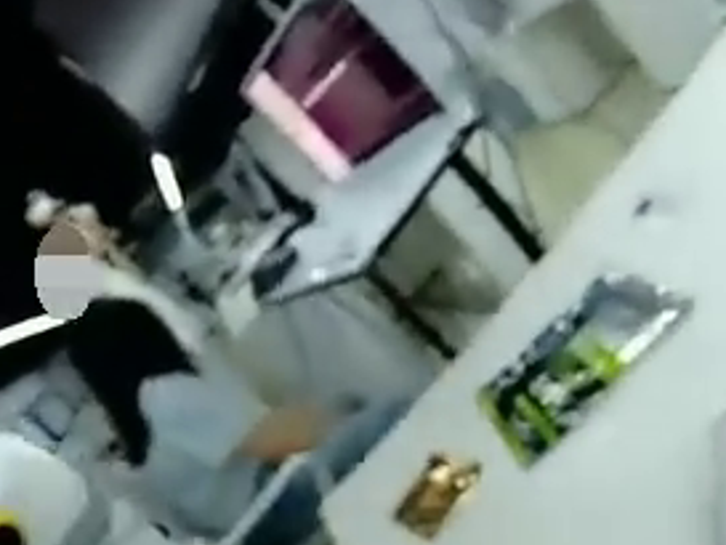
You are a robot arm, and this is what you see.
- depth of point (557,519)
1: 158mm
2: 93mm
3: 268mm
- 3
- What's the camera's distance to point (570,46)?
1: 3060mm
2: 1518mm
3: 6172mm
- 1
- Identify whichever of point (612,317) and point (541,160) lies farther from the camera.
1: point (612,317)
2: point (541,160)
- 2
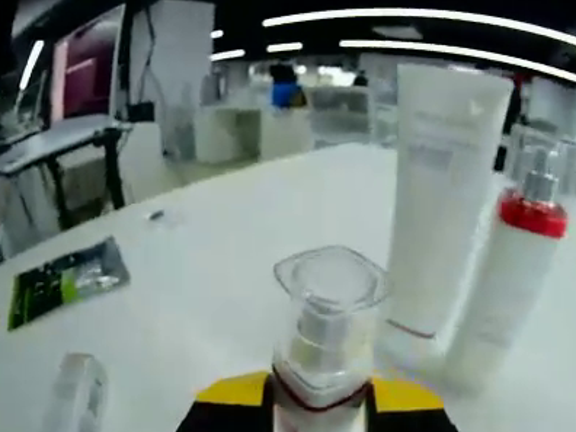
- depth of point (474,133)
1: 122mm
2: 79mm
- 1
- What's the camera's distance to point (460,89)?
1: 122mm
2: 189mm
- 1
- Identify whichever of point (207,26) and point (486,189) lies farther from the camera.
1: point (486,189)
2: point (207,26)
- 2
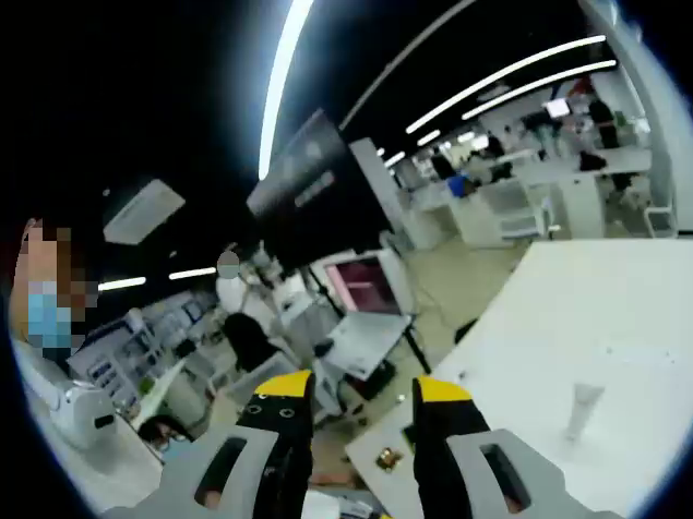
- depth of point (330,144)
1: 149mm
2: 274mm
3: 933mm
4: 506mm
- 4
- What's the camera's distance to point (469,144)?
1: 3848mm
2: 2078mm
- 1
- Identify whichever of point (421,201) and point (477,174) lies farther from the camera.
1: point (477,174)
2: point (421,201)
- 2
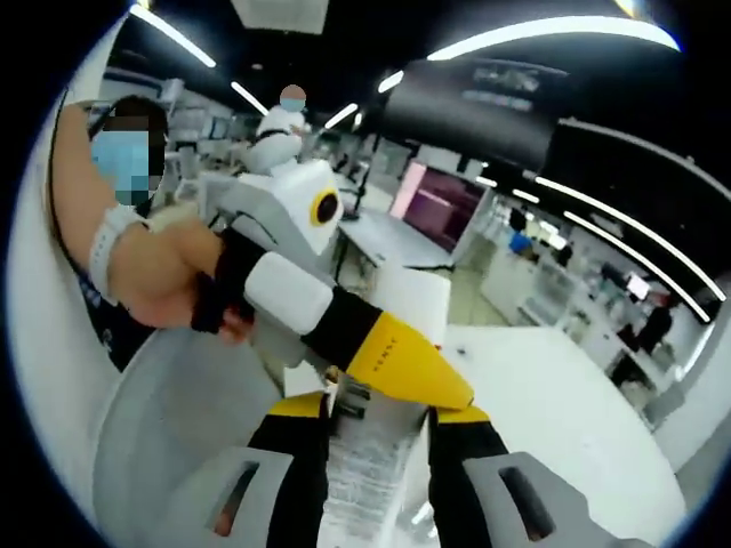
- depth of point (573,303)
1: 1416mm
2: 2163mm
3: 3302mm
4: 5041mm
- 1
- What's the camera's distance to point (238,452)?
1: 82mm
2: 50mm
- 2
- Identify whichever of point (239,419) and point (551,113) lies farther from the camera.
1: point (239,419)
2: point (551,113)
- 2
